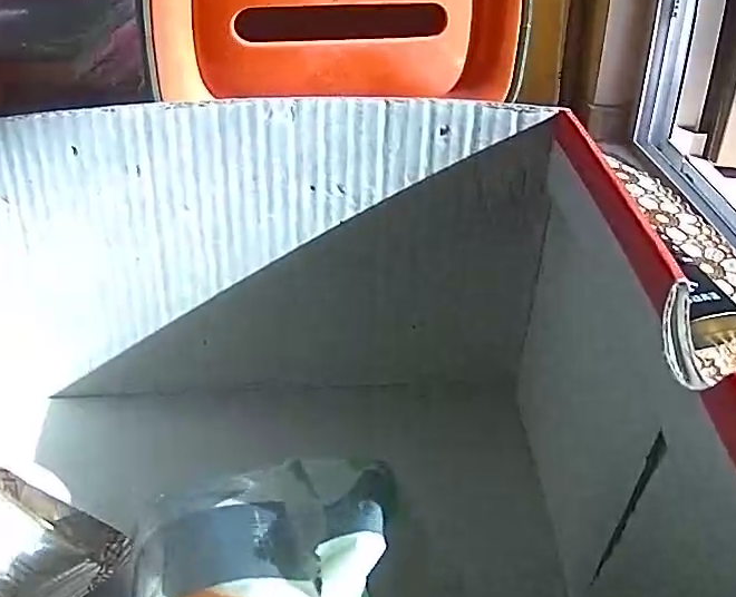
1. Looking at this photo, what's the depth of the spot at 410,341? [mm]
The depth is 281 millimetres.
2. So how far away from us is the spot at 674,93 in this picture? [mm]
Estimated at 1590 millimetres.
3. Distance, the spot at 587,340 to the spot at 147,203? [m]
Best guess: 0.132 metres.
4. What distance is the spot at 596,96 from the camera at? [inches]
62.6 inches from the camera.
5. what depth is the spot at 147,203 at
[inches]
About 9.5 inches.
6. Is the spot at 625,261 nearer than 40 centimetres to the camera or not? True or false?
True.
